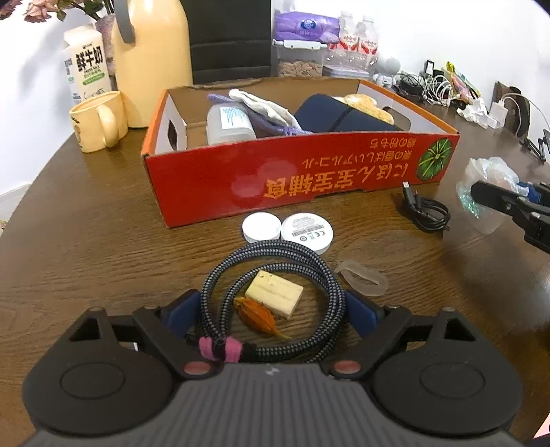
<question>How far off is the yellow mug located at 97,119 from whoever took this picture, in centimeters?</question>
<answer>29.3 cm from the camera.</answer>
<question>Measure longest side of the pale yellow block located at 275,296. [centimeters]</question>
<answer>around 3.2 cm</answer>
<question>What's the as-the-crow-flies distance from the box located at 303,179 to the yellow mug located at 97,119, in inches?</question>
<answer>12.8 in or so.</answer>
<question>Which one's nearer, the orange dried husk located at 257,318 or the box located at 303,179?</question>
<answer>The orange dried husk, by the look of it.</answer>
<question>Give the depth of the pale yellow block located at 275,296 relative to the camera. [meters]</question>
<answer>I'd estimate 0.152 m.</answer>
